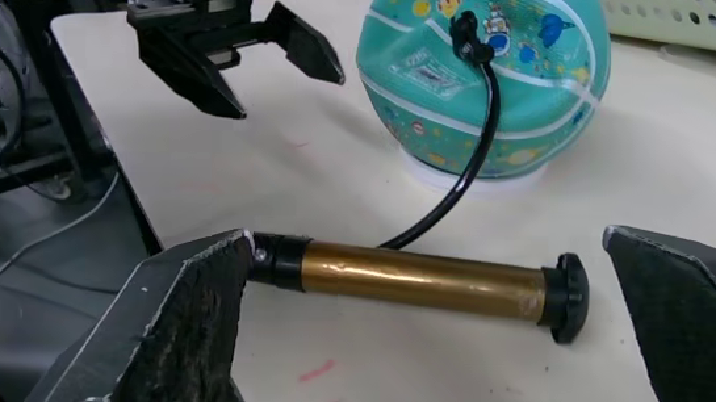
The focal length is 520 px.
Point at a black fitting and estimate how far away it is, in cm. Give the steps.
Pixel: (568, 288)
Endpoints: (561, 343), (568, 254)
Size in the image = √((568 - 561)² + (343 - 254)²) = 89 px
Actual size ≈ 4.5 cm
Depth = focal length × actual size / size in the image = 520 × 4.5 / 89 = 26.3 cm
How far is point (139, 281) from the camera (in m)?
0.071
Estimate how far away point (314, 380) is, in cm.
25.3
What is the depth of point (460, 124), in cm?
31.5
